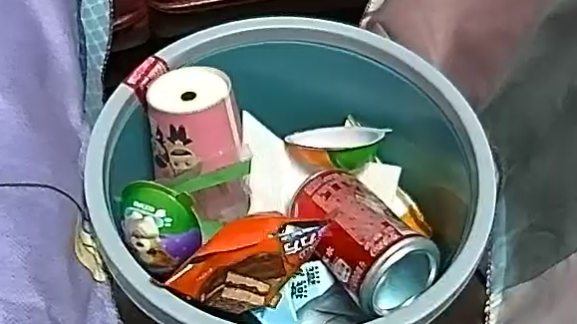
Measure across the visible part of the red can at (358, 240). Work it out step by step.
True size: about 4.8 cm
Endpoints: (328, 268), (391, 212)
Apparent size = sqrt((391 - 328)^2 + (268 - 212)^2) = 84 px
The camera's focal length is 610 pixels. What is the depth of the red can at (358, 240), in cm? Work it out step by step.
Depth = focal length * true size / apparent size = 610 * 4.8 / 84 = 34.9 cm
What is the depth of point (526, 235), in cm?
33.4
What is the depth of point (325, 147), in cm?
41.3
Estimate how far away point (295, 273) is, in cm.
32.1
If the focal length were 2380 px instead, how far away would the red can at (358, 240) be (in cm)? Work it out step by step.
Depth = focal length * true size / apparent size = 2380 * 4.8 / 84 = 136.0 cm
